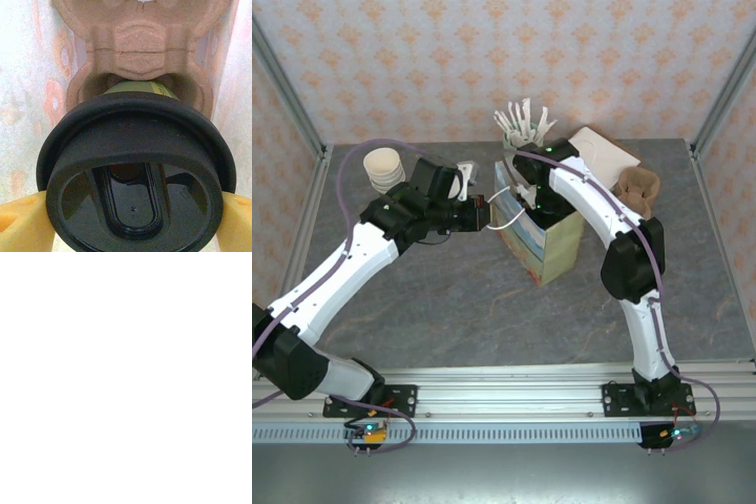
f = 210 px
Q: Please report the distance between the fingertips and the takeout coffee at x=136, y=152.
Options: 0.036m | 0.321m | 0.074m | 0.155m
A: 0.036m
